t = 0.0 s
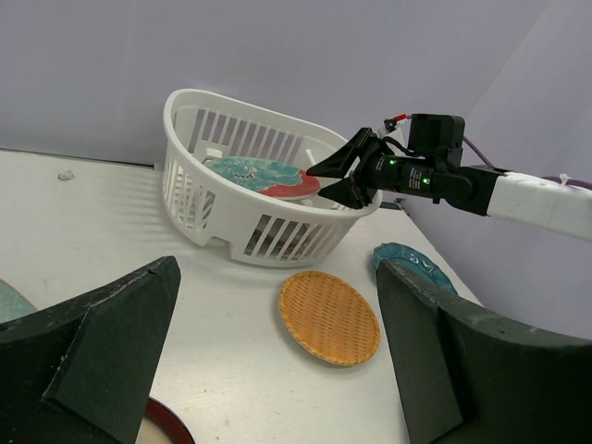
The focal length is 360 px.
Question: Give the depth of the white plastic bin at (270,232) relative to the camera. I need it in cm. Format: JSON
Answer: {"value_cm": 56.9}

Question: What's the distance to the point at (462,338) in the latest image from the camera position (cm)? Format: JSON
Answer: {"value_cm": 7.5}

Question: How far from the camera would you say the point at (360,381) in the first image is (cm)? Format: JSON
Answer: {"value_cm": 53.0}

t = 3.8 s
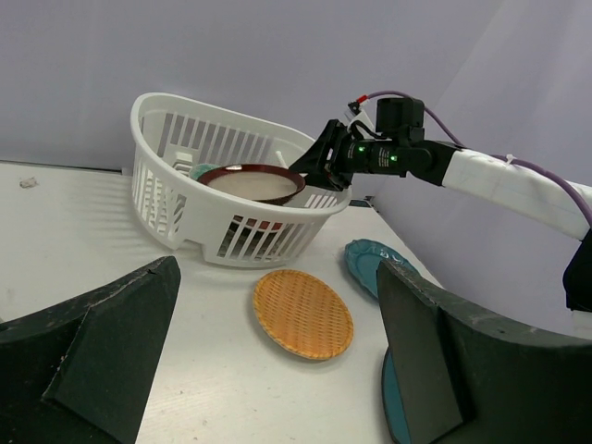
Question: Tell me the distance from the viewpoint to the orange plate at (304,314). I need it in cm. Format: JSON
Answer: {"value_cm": 60.5}

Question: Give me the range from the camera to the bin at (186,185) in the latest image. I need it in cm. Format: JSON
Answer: {"value_cm": 49.8}

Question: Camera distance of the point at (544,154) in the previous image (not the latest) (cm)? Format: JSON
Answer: {"value_cm": 78.8}

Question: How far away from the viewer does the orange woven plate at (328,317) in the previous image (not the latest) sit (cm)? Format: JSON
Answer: {"value_cm": 59.0}

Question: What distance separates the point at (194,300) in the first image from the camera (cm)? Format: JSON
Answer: {"value_cm": 52.4}

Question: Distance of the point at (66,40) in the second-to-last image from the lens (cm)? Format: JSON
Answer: {"value_cm": 55.9}

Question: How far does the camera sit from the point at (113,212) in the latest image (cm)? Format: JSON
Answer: {"value_cm": 62.1}

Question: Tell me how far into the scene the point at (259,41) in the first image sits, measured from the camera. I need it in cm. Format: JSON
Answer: {"value_cm": 66.5}

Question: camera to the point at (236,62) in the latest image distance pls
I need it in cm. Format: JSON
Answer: {"value_cm": 70.2}

